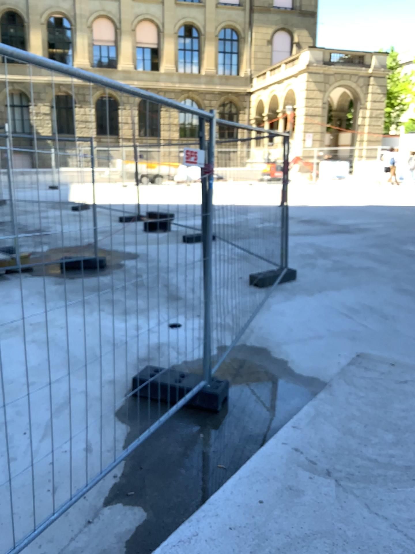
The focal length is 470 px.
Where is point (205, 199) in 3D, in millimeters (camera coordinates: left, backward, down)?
(19, -2984, -488)

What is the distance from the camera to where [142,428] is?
3.04 m

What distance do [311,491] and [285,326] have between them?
8.50 feet

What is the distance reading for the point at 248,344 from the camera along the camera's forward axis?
4.39m

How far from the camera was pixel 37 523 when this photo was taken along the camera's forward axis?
7.32ft

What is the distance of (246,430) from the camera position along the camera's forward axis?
9.81ft

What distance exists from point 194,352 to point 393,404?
5.48 feet

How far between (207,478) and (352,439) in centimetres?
87

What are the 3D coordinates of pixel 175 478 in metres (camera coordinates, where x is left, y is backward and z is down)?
(0.18, -2.53, 1.10)

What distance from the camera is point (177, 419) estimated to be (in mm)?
3078

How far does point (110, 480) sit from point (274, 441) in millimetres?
931

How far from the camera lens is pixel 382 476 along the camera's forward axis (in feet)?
7.77

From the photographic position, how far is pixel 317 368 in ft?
12.6

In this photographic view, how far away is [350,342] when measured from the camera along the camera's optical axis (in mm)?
4336

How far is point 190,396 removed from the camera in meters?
3.23

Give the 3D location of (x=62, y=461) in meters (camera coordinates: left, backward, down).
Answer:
(0.81, -2.60, 1.03)
